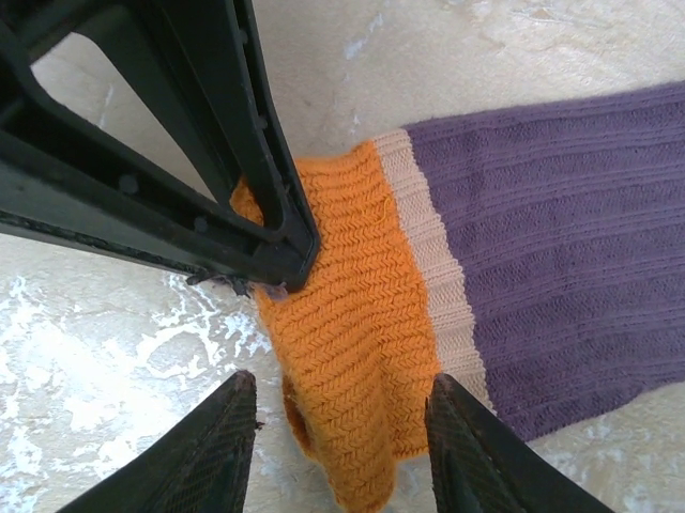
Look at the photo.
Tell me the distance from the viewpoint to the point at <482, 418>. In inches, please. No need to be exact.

3in.

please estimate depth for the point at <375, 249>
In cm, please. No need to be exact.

11cm.

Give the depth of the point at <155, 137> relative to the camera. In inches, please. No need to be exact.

5in.

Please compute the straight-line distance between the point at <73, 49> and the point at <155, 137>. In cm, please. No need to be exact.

4cm.

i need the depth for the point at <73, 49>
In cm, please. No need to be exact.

13cm.

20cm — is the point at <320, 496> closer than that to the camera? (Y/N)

Y.

